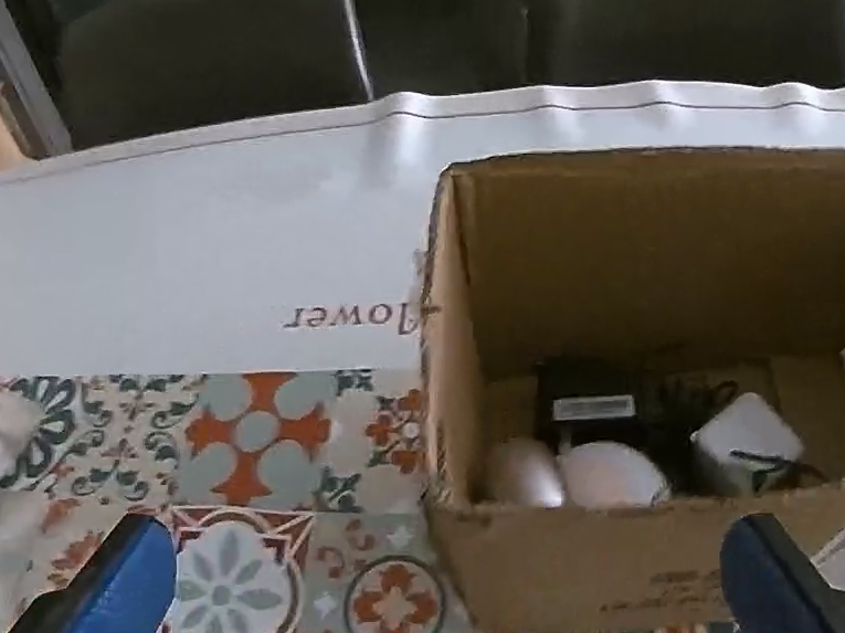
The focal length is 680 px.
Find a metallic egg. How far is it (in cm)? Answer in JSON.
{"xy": [519, 470], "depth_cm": 24.8}
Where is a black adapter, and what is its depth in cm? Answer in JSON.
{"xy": [589, 404], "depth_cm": 31.2}
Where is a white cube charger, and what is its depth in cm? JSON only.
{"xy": [742, 451], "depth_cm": 29.0}
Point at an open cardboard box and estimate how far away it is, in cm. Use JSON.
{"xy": [677, 562], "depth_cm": 19.8}
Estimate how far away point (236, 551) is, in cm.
33.5
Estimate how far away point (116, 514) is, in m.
0.358
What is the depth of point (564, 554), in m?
0.191
